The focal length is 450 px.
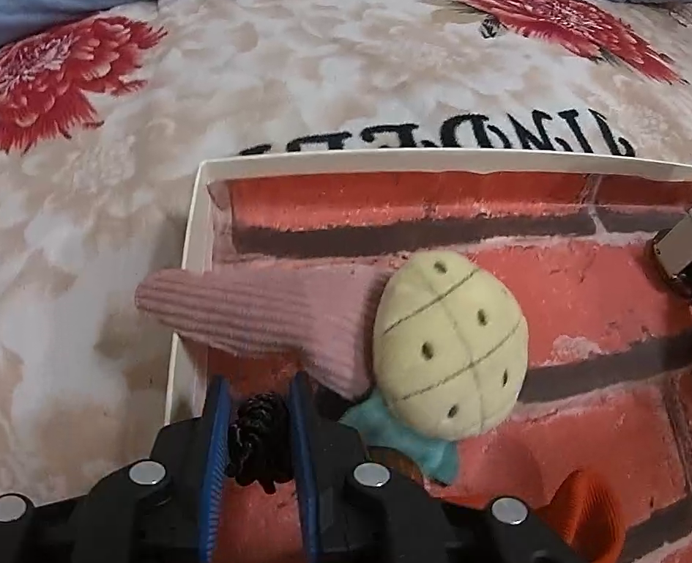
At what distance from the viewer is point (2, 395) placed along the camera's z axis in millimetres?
143

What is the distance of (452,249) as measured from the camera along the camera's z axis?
0.205m

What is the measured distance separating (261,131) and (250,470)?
0.201m

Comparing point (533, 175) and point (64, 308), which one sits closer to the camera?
point (64, 308)

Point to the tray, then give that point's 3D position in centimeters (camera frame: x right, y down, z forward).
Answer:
(195, 232), at (-5.7, -1.9, 16.5)

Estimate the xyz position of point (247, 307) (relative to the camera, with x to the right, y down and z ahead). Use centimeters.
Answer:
(-2.9, 0.8, 13.3)

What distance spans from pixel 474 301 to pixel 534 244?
0.326 feet

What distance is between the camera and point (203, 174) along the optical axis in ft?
0.598

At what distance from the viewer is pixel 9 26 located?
352mm

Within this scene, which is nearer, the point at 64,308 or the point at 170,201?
the point at 64,308

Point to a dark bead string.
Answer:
(258,446)

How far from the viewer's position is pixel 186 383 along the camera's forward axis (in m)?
0.133

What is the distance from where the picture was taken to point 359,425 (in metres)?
0.132

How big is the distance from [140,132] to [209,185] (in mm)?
108

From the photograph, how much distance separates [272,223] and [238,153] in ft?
0.205

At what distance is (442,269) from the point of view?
13.5 centimetres

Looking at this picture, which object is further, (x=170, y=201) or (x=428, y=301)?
(x=170, y=201)

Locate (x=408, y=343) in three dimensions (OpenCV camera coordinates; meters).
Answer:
(0.018, 0.017, 0.126)

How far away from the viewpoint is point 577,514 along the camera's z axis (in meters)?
0.101
